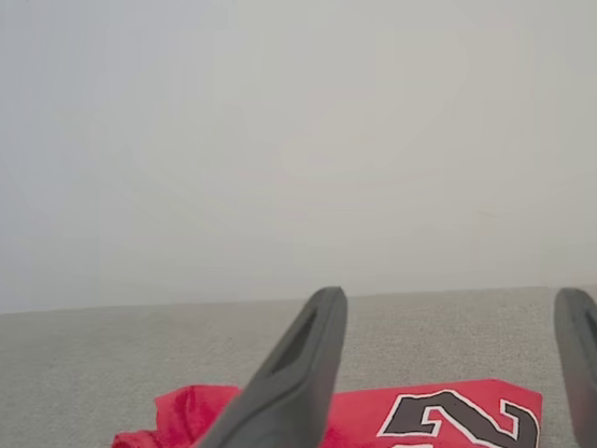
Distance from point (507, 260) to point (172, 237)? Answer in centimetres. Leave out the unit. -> 42.0
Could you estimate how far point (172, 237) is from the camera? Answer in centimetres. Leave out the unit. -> 72.7
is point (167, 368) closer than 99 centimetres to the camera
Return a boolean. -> True
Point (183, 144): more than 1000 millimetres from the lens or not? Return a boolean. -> False
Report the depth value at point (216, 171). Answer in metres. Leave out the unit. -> 0.675
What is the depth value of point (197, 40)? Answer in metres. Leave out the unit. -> 0.620
